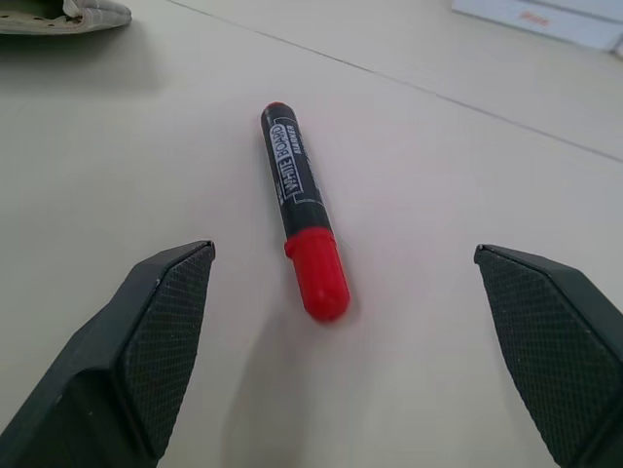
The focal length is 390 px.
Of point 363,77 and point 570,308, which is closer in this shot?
point 570,308

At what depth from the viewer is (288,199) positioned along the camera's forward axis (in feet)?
0.495

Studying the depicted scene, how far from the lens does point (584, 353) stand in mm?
62

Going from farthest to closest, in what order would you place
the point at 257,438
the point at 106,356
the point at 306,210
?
the point at 306,210, the point at 257,438, the point at 106,356

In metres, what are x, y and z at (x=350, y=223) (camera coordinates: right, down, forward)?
(0.019, -0.004, 0.168)

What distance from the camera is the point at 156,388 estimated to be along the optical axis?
0.065 m

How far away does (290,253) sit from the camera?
0.454ft

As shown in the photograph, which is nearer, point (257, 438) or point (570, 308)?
point (570, 308)

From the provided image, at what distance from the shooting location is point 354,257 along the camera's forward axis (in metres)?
0.153

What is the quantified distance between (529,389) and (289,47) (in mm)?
248

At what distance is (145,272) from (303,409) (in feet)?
0.205

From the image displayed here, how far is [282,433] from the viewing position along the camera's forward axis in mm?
103

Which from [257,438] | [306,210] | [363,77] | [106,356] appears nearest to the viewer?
[106,356]

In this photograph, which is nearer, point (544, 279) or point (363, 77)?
point (544, 279)

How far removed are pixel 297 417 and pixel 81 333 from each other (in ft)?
0.218

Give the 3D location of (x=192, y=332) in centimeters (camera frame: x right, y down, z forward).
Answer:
(-2.4, 2.1, 8.2)

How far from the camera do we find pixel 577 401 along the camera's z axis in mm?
63

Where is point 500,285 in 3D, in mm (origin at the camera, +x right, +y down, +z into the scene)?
(45, 12, 89)

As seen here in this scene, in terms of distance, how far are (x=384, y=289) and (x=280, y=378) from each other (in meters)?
0.052

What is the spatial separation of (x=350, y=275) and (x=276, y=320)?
0.114 ft

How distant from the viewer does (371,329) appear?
0.130m

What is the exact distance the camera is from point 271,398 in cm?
10.9

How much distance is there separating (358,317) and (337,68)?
0.594ft
